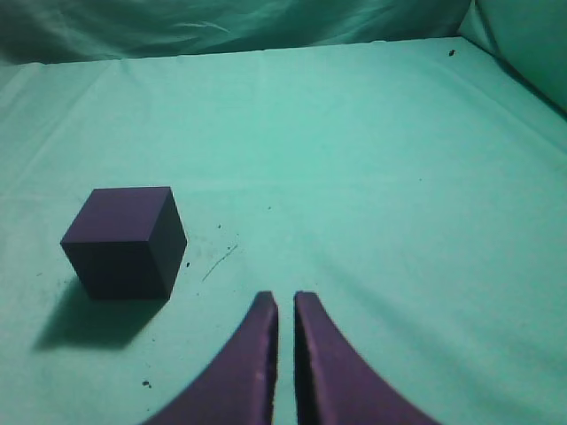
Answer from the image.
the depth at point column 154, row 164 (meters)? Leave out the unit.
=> 0.423
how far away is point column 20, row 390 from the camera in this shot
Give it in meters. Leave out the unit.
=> 0.240
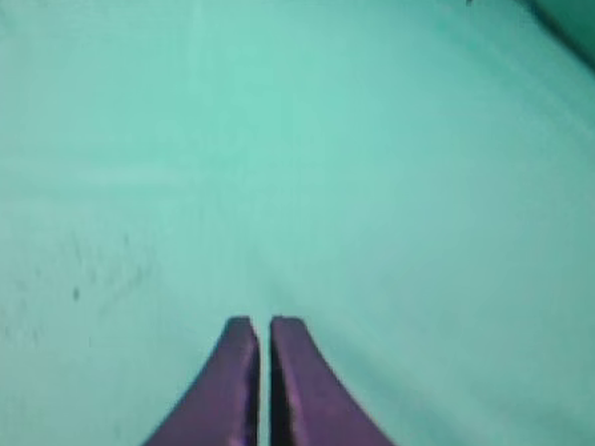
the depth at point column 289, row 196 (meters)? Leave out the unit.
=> 0.376
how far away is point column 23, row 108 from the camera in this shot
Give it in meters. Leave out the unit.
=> 0.451
